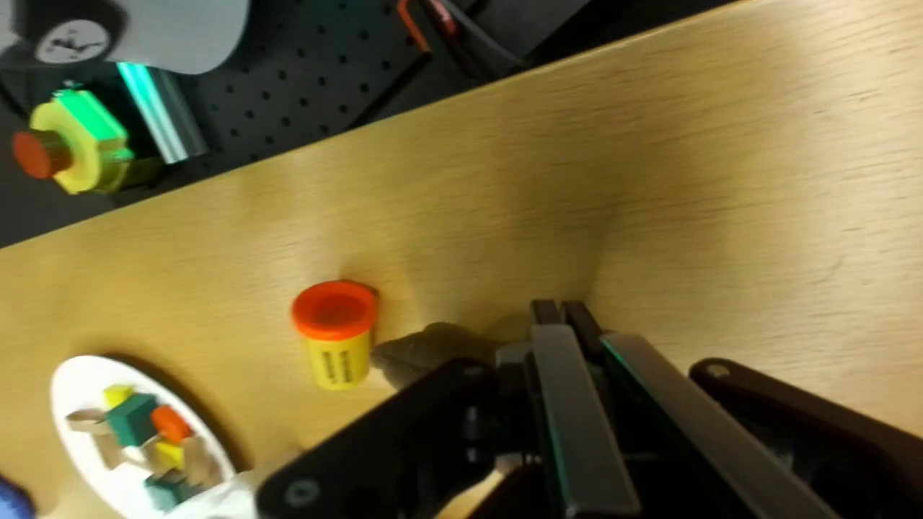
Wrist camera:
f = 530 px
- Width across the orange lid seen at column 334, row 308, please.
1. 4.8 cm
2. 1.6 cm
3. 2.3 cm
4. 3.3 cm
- 1. 4.8 cm
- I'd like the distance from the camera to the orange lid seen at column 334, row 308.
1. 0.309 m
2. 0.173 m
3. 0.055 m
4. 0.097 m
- 1. 0.309 m
